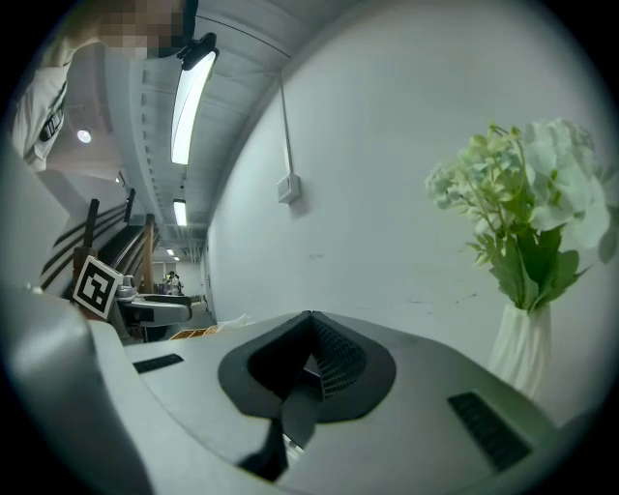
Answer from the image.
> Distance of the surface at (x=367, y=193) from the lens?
32.8 centimeters
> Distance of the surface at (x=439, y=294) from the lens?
21.3 centimeters
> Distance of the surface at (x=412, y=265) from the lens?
25.5 centimeters
